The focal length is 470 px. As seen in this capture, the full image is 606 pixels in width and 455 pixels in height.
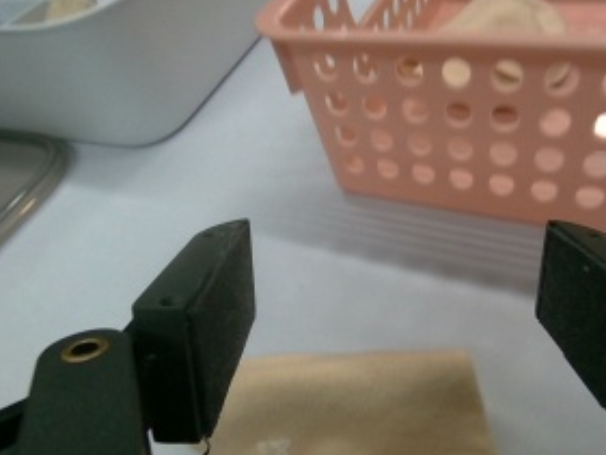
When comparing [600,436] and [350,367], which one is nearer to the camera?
[600,436]

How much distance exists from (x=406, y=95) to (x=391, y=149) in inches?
1.10

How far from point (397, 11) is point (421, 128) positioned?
4.65 inches

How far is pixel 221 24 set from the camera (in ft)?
0.96

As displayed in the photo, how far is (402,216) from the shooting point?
19.7 cm

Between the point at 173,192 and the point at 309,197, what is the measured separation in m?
0.07

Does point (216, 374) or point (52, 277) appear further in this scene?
point (52, 277)

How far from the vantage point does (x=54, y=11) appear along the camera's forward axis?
293mm

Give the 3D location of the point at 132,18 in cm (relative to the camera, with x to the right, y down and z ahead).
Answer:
(-8.1, -10.0, 23.4)

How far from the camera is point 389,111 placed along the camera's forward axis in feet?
0.53

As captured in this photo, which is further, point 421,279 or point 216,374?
point 421,279

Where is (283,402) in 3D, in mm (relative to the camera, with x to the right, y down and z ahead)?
(-6, 56, 152)

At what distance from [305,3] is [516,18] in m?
0.11

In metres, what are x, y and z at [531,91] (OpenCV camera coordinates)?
(0.066, -0.040, 0.129)

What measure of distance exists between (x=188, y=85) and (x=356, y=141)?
13.9cm

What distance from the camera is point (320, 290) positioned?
0.606ft

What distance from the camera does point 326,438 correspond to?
0.470 ft

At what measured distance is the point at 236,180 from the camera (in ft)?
0.80

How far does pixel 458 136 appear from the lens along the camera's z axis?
0.15 m

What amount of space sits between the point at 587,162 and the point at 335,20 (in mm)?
115

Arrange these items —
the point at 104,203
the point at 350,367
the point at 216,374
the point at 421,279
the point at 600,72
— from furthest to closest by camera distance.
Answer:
the point at 104,203 > the point at 421,279 > the point at 350,367 > the point at 600,72 > the point at 216,374

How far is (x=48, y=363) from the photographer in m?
0.07

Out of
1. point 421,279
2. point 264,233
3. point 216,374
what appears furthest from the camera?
point 264,233
